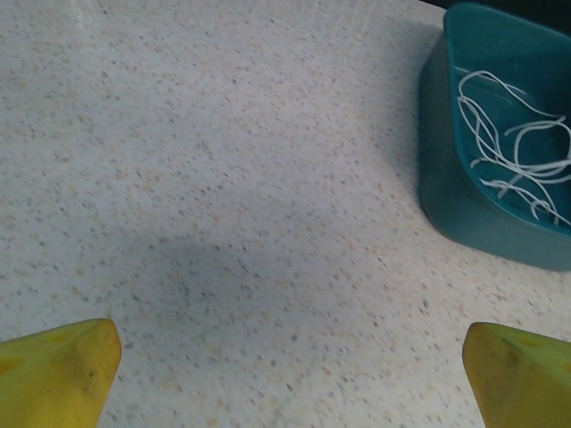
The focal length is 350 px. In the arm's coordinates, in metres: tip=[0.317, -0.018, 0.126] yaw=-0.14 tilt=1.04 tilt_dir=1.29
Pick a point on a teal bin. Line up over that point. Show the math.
Teal bin: pixel (483, 37)
Where the gripper would land: (241, 383)
Offset right in the image ≈ 0.208 m
Offset up in the image ≈ 0.313 m
Image right, in the arm's axes = (cos(yaw), sin(yaw)) = (cos(-0.14), sin(-0.14)) = (0.990, -0.140)
Image up, in the arm's axes = (-sin(yaw), cos(yaw)) = (0.140, 0.990)
Move = offset right * image right + offset up * image up = 0.208 * (0.990, -0.140) + 0.313 * (0.140, 0.990) = (0.250, 0.281) m
Target = tip + move = (0.317, -0.018) + (0.250, 0.281) = (0.567, 0.263) m
Distance to move = sqrt(0.250^2 + 0.281^2) = 0.376 m
Lined up already (within 0.02 m)? 0.376 >= 0.02, so no
